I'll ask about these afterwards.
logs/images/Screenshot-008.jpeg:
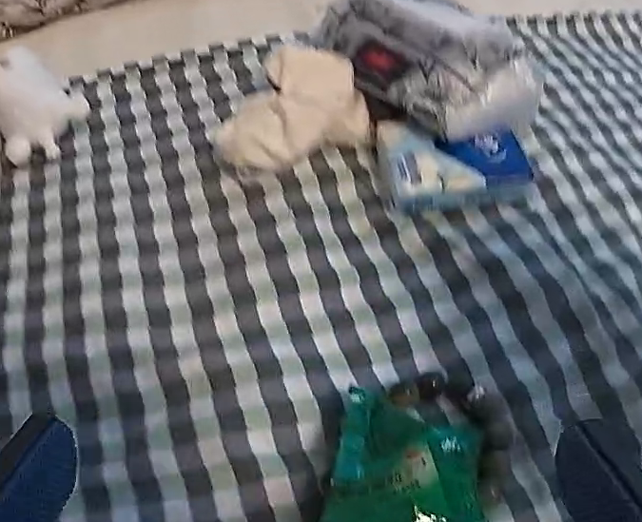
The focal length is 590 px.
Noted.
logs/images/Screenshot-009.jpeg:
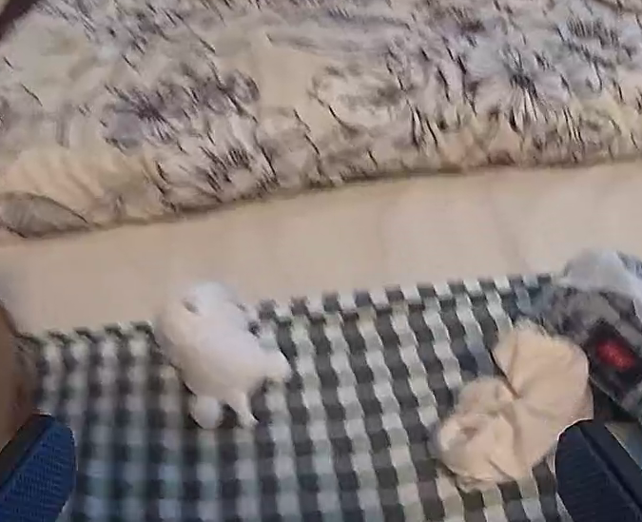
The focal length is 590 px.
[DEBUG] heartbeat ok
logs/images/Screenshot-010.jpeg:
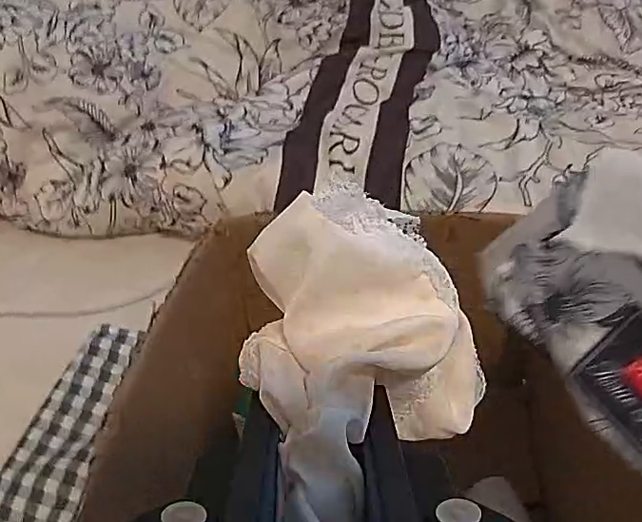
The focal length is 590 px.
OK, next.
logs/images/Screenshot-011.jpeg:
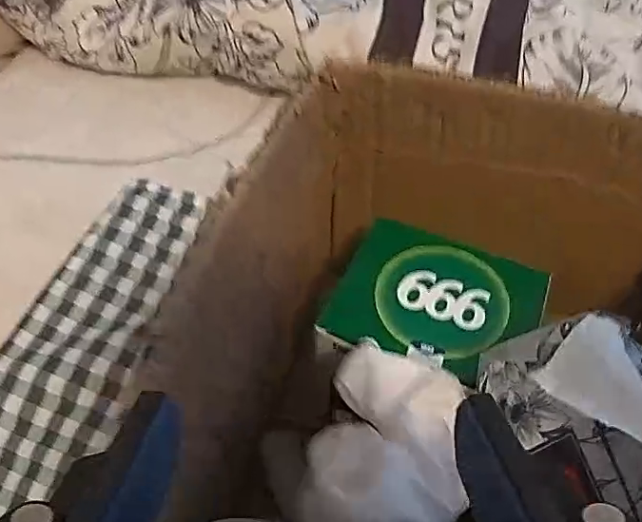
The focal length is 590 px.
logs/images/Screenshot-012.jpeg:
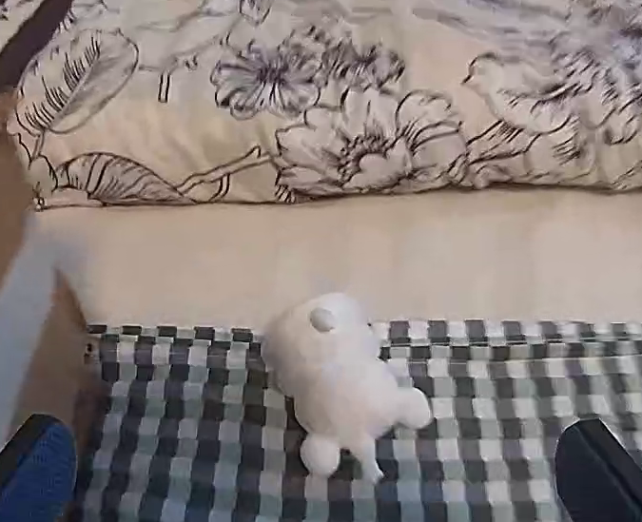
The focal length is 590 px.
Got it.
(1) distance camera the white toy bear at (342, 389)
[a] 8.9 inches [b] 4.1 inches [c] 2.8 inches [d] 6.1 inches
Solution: a
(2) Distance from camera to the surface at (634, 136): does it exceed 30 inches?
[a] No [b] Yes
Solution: a
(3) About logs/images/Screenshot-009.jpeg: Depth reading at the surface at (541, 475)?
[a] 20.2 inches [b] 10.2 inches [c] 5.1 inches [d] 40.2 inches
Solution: b
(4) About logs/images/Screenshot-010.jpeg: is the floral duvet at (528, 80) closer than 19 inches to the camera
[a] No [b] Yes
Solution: a
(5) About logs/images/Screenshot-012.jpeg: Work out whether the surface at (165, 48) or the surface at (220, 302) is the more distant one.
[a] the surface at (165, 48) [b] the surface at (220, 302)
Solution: a
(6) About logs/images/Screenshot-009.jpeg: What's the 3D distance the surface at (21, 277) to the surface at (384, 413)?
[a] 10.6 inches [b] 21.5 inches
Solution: a
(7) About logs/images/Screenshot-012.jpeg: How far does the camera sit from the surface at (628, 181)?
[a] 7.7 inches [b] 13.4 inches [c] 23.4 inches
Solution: b
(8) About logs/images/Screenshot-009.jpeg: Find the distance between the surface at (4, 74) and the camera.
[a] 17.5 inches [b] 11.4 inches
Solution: a
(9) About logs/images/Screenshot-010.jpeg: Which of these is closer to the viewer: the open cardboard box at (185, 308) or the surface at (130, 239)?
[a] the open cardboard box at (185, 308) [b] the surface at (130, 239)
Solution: a
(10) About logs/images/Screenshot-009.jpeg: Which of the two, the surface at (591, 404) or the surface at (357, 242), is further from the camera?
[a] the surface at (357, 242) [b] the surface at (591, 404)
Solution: a
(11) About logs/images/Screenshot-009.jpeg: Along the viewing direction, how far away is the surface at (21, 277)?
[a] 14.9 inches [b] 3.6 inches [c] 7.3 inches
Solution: a
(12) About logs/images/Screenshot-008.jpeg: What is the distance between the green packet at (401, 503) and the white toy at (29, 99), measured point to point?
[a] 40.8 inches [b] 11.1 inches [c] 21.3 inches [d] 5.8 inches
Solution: b
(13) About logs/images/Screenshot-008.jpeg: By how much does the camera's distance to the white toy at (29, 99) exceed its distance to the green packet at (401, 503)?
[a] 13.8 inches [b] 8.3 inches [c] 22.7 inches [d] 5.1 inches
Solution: d
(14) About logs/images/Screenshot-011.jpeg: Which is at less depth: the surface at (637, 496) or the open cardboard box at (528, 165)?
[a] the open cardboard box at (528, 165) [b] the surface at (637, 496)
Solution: b
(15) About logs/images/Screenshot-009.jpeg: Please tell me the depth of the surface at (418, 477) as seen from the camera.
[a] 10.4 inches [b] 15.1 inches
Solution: a
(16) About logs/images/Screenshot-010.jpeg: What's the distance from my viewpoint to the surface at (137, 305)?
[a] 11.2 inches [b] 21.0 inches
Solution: b
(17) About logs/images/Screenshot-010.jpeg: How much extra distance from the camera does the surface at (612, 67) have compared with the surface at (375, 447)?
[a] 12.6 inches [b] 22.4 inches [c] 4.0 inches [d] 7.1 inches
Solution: b
